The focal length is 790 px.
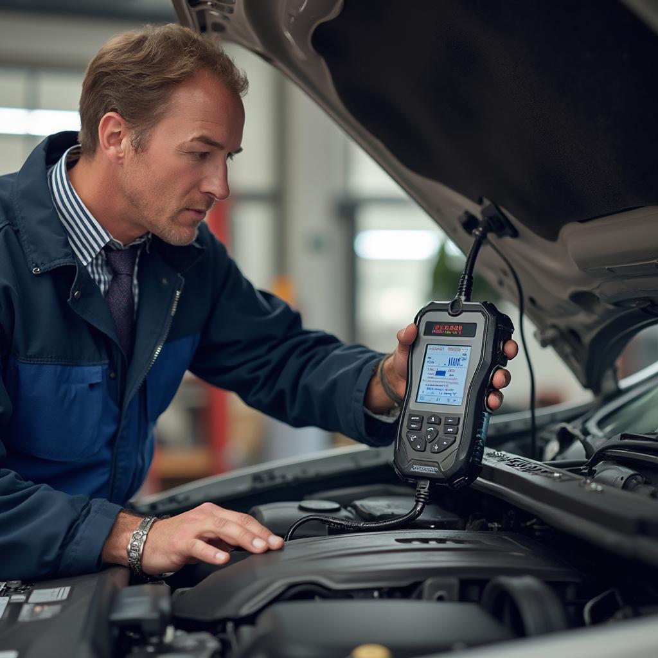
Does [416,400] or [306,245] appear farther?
[306,245]

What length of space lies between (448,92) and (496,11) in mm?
244

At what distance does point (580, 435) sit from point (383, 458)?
409 millimetres

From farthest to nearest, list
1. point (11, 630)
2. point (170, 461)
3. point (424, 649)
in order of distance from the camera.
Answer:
point (170, 461) > point (11, 630) > point (424, 649)

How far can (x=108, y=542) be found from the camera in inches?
44.2

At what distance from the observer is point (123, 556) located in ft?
3.66

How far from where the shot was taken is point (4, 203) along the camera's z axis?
1.40 m

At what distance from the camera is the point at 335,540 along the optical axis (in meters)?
1.04

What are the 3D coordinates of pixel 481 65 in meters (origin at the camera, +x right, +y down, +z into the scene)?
(0.21, -0.37, 1.10)

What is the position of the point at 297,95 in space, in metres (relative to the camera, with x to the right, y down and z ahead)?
(-0.25, -1.82, 6.13)

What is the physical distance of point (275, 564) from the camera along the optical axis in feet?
3.19

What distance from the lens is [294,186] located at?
612 centimetres

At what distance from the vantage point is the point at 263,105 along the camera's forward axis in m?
6.23

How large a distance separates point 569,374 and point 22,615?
587 centimetres

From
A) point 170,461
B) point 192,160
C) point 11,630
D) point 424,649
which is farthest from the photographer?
point 170,461

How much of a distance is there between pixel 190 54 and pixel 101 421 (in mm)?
698

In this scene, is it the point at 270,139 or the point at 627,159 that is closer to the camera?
the point at 627,159

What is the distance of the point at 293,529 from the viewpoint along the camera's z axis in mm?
1183

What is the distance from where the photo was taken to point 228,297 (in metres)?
1.71

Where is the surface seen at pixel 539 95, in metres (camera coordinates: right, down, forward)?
(0.28, -0.31, 1.04)

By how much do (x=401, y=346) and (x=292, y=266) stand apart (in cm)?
479

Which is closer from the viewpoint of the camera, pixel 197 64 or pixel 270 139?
pixel 197 64

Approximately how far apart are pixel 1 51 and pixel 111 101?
16.1ft
